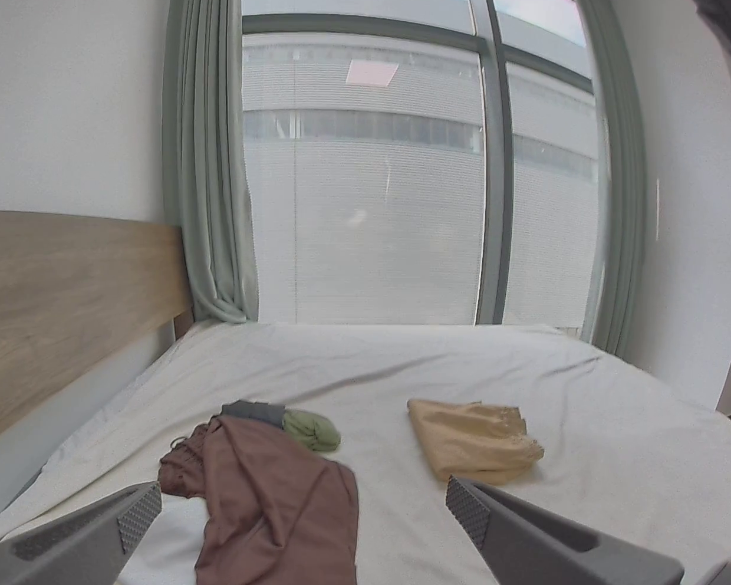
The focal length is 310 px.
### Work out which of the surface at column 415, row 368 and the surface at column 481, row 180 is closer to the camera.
The surface at column 415, row 368

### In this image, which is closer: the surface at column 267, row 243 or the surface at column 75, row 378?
The surface at column 75, row 378

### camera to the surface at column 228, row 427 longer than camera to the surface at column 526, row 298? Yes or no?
No

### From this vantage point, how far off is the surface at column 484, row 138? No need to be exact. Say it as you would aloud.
One hundred sixty-seven centimetres

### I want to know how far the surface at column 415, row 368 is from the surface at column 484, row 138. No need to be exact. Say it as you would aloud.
One hundred forty-two centimetres

